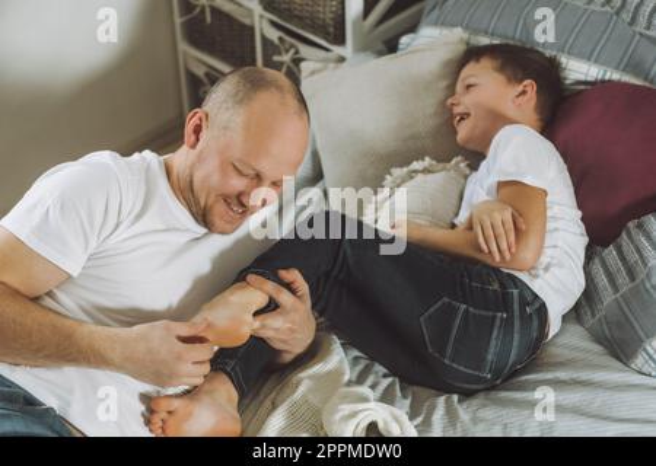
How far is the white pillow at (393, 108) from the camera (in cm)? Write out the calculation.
Edge pixels: (302, 91), (467, 42)
True size ≈ 31.3 cm
Size in pixels = sqrt((467 - 302)^2 + (91 - 42)^2) = 172 px
Focal length ≈ 800 px
Depth = focal length * true size / size in pixels = 800 * 31.3 / 172 = 145.6 cm
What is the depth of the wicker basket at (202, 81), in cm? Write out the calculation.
Edge pixels: (195, 58), (195, 106)
True size ≈ 12.4 cm
Size in pixels = 106 - 58 = 48 px
Depth = focal length * true size / size in pixels = 800 * 12.4 / 48 = 206.7 cm
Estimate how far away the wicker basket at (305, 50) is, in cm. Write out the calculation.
Edge pixels: (259, 17), (343, 59)
True size ≈ 21.4 cm
Size in pixels = sqrt((343 - 259)^2 + (59 - 17)^2) = 94 px
Depth = focal length * true size / size in pixels = 800 * 21.4 / 94 = 182.1 cm
